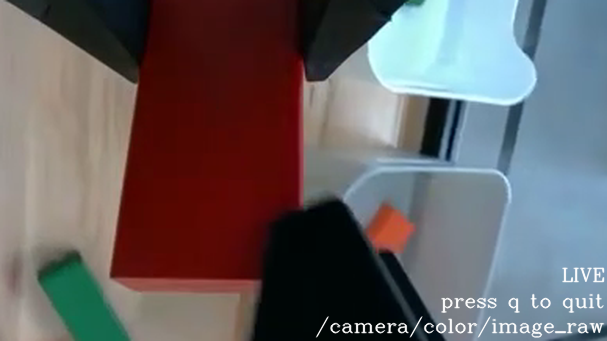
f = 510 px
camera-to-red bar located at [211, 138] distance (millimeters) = 84
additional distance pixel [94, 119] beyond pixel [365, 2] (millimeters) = 191
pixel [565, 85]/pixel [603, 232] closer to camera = pixel [565, 85]
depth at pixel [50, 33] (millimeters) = 237
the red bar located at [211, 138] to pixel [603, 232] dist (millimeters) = 2624
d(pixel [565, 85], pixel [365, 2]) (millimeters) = 2062
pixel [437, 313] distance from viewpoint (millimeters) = 385
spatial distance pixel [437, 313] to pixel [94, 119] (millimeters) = 277
